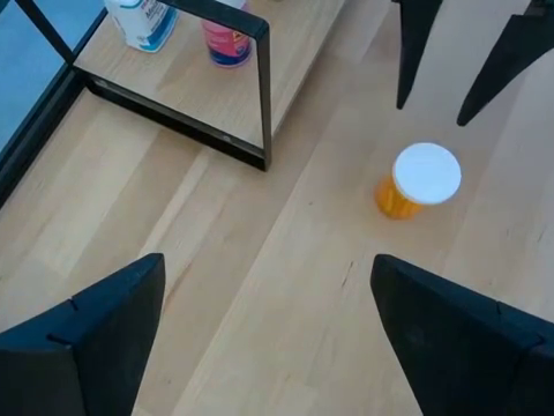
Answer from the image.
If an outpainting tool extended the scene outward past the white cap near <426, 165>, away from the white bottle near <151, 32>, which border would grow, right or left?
right
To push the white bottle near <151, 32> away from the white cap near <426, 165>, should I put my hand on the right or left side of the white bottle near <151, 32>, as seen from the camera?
right
